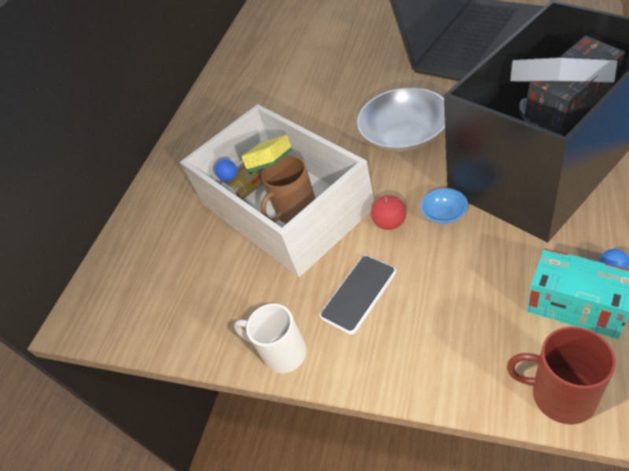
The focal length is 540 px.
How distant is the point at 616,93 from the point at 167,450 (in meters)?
1.302

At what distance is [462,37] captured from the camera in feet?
4.175

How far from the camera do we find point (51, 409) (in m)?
1.764

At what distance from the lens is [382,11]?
1.448m

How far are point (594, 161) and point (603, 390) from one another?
1.243ft

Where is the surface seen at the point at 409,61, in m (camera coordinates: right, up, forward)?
(0.224, 0.413, 1.278)

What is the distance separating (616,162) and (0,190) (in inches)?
41.41

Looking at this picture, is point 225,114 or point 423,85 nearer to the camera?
point 423,85

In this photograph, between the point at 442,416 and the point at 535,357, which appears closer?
the point at 535,357

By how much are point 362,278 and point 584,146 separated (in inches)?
15.31

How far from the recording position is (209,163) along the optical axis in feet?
3.496

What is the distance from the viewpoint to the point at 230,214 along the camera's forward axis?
1.006 metres

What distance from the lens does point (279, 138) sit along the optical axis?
0.989 m

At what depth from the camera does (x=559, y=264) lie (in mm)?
766

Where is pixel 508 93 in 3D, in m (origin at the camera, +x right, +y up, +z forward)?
(0.347, 0.255, 0.965)

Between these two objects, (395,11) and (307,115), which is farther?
(307,115)

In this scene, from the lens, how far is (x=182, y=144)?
4.134 ft
